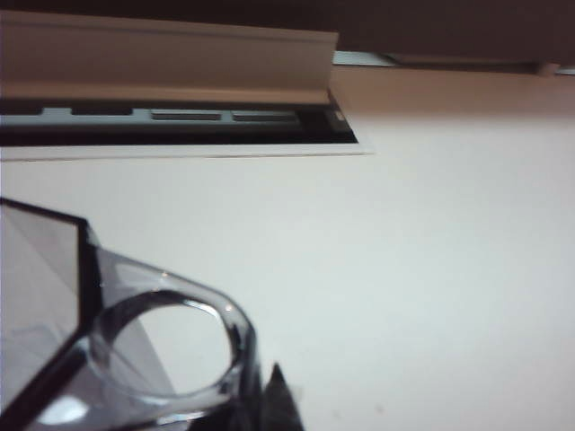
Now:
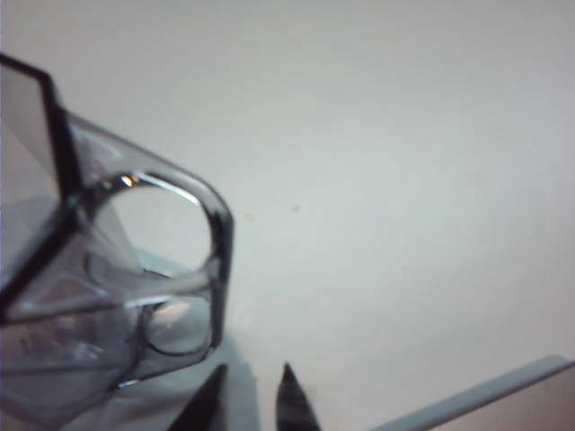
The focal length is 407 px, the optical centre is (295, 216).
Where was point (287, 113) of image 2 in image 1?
[364, 305]
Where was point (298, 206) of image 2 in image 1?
[380, 406]
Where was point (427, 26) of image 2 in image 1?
[477, 230]
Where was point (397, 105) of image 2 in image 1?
[460, 306]
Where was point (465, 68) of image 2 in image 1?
[515, 274]
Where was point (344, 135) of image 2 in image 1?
[416, 332]
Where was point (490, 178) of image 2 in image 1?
[551, 390]
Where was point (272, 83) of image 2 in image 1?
[350, 273]
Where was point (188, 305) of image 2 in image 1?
out of view
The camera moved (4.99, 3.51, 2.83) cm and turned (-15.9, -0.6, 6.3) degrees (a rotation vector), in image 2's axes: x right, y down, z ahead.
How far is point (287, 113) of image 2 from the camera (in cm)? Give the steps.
Same point in image 1: (364, 305)
Lens distortion: small
Corrected for the turn = (364, 305) rotated by (15.9, 0.6, -6.3) degrees = (370, 183)
Disparity in x = 370 - 287 = 83 px
Pixels from centre = 370 - 295 = 75 px
Depth = (focal length × move right - pixels from centre × move ahead) / disparity = (407 × 4.99 - 75 × 2.83) / 83 = (2030.93 - 212.25) / 83 = 1818.68 / 83 = 21.9 cm
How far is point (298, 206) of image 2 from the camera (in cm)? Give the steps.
Same point in image 1: (380, 406)
Lens distortion: small
Corrected for the turn = (380, 406) rotated by (15.9, 0.6, -6.3) degrees = (390, 272)
Disparity in x = 390 - 298 = 92 px
Pixels from centre = 390 - 295 = 95 px
Depth = (focal length × move right - pixels from centre × move ahead) / disparity = (407 × 4.99 - 95 × 2.83) / 92 = (2030.93 - 268.85) / 92 = 1762.08 / 92 = 19.2 cm
